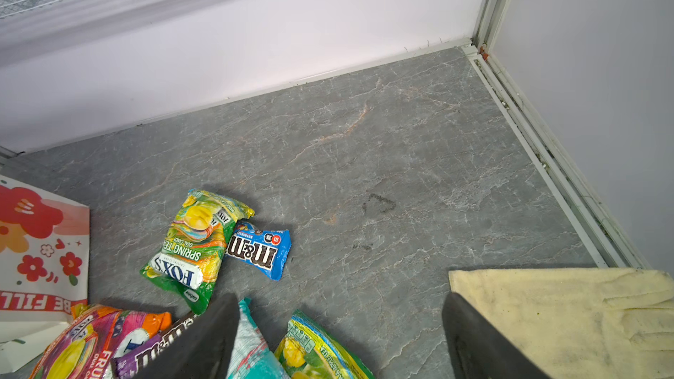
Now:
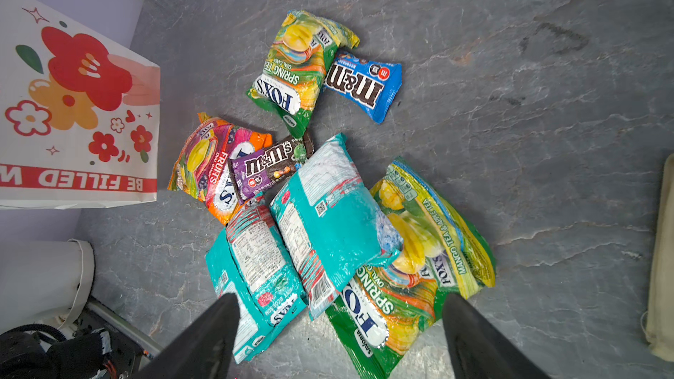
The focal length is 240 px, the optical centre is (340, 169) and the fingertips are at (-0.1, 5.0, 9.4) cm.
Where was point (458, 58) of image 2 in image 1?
[328, 219]
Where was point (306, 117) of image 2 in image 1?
[209, 289]
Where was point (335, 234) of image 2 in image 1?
out of view
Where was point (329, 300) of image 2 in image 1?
out of view
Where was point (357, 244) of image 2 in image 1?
out of view
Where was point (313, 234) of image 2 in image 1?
out of view
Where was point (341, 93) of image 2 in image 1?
[242, 260]
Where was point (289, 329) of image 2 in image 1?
out of view
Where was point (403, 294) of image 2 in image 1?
out of view
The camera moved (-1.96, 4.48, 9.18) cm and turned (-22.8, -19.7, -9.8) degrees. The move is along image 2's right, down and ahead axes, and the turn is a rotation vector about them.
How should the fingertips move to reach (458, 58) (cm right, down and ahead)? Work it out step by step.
Same point in image 1: (328, 219)
Lens distortion: small, but non-square pixels can throw off triangulation
Depth ≈ 25.8 cm
Right of the camera ≈ 12.8 cm
Down from the camera ≈ -11.2 cm
Offset = (right, down, depth) - fingertips = (12.8, -11.2, 25.8) - (-0.1, 5.0, 9.4) = (12.9, -16.2, 16.4) cm
Between the fingers? no
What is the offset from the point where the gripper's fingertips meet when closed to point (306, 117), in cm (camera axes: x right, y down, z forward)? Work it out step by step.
Same point in image 1: (209, 289)
Lens distortion: small, but non-square pixels can throw off triangulation
Depth ≈ 29.5 cm
Right of the camera ≈ -4.1 cm
Down from the camera ≈ -6.1 cm
Offset = (right, down, depth) - fingertips = (-4.1, -6.1, 29.5) - (-0.1, 5.0, 9.4) = (-4.0, -11.1, 20.1) cm
Between the fingers? no
